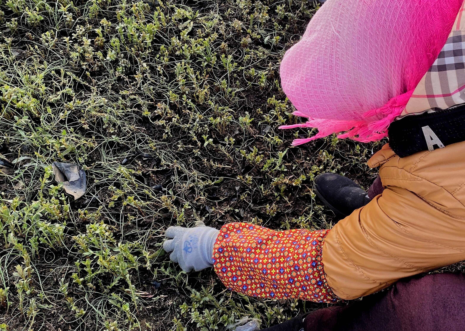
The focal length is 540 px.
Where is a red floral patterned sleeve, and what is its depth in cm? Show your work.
Pixel: (272, 262)
Edges: (214, 249), (323, 274)
Size in pixels = √((323 − 214)² + (274 − 249)²) = 112 px
Physical size ≈ 25.3 cm
Distance from the camera = focal length × physical size ÷ size in pixels = 540 × 25.3 ÷ 112 = 122.0 cm
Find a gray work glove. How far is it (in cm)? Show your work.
Pixel: (191, 246)
Edges: (163, 242), (212, 250)
Size in pixels = √((212 − 163)² + (250 − 242)²) = 50 px
Physical size ≈ 11.9 cm
Distance from the camera = focal length × physical size ÷ size in pixels = 540 × 11.9 ÷ 50 = 128.5 cm
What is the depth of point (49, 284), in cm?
126.9
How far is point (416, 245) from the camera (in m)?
1.019
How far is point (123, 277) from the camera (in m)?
1.282
